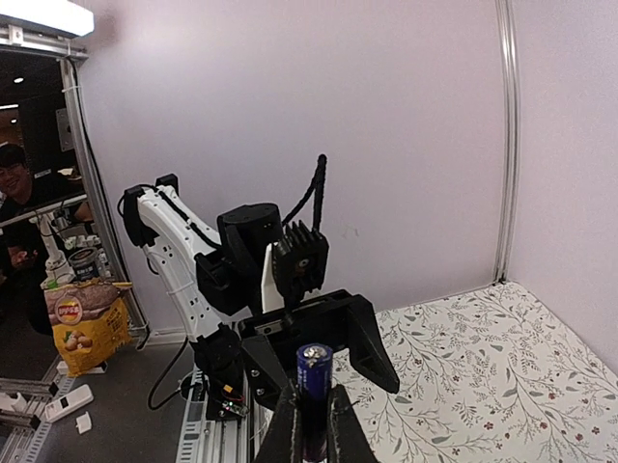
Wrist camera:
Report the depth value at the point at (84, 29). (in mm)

Somewhere near 449 millimetres.

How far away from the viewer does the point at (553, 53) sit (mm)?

I'd say 515 millimetres.

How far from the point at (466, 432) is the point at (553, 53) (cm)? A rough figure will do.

Roughly 78 centimetres in a straight line.

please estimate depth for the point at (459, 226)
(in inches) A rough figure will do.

Maybe 32 inches.

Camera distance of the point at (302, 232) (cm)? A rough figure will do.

Looks like 22 centimetres.

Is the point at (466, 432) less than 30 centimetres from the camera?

No

